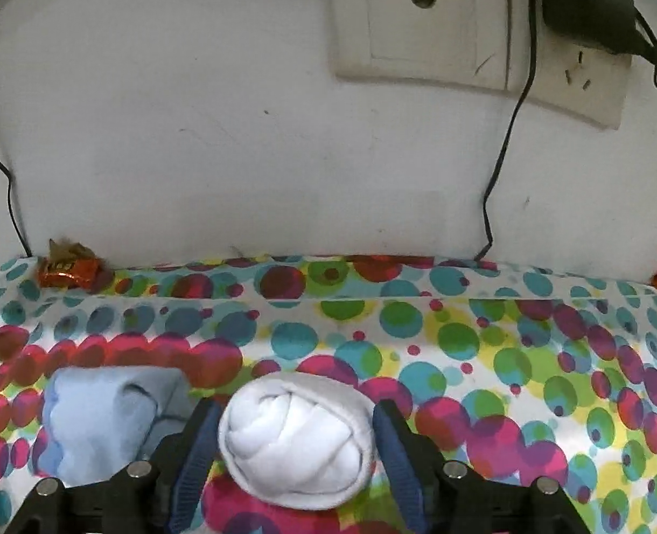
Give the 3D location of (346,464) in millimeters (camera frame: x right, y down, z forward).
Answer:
(7, 59, 87)

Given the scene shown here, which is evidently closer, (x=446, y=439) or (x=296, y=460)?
(x=296, y=460)

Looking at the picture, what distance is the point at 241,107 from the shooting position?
0.154 m

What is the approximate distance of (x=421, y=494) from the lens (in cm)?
6.1

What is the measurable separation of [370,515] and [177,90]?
0.221 meters

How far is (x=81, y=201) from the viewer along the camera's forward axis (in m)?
0.190

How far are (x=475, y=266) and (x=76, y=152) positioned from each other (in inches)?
10.90

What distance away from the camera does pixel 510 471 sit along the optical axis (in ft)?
0.367

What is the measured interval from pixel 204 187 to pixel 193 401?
124 mm

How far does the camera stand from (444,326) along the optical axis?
173 mm

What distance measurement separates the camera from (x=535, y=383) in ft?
0.471

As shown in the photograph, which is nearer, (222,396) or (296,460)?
(296,460)

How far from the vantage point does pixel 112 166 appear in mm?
174

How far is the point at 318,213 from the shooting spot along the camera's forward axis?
198 millimetres

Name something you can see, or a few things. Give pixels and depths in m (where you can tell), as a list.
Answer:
- white rolled sock ball (299,442): 0.088 m
- socket plate (420,14)
- light blue folded cloth (103,429): 0.090 m
- dotted tablecloth (517,429): 0.127 m

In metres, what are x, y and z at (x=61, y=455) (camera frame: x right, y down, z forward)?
(-0.130, 0.088, 0.102)

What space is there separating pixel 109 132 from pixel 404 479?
0.735ft

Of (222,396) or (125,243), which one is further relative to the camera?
(125,243)
